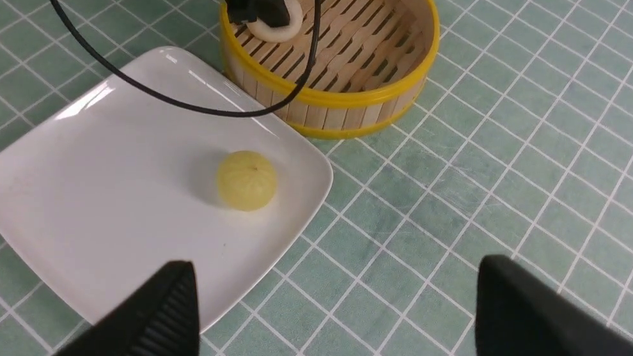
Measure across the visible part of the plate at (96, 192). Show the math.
Physical size ≈ 21.5 cm
Edges: (54, 291), (227, 118)
Size in the image = sqrt((227 - 54)^2 + (291 - 118)^2) = 245 px
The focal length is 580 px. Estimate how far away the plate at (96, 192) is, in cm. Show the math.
Distance = focal length * physical size / size in the image = 580 * 21.5 / 245 = 50.9 cm
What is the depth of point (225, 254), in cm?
49.5
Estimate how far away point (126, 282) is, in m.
0.473
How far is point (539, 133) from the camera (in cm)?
62.1
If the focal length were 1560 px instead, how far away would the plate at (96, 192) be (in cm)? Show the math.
Distance = focal length * physical size / size in the image = 1560 * 21.5 / 245 = 136.9 cm
